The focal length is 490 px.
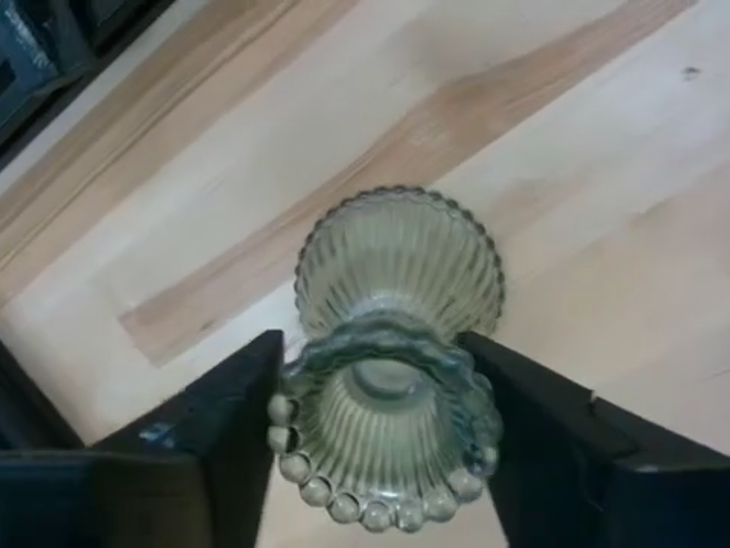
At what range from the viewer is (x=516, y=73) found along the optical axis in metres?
0.135

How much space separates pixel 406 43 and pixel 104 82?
9.3 centimetres

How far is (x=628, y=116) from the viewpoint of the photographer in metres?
0.134

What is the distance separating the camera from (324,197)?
148mm

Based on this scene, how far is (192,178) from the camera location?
151mm

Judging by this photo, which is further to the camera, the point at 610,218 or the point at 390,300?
the point at 610,218

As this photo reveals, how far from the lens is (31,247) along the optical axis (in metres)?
0.162

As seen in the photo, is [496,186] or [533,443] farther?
[496,186]

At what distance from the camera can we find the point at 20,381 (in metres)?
0.174

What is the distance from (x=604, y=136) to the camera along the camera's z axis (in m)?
0.136

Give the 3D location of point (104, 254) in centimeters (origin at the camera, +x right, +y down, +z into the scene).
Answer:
(-8.8, -0.6, 16.0)

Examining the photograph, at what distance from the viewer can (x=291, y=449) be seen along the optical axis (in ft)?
0.279

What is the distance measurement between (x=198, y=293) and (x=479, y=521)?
11.9cm

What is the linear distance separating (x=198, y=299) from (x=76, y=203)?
0.171ft

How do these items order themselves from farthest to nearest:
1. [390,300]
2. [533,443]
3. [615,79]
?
[615,79]
[390,300]
[533,443]

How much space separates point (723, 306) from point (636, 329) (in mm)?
22

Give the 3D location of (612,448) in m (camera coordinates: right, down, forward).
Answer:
(0.030, 0.021, 0.061)
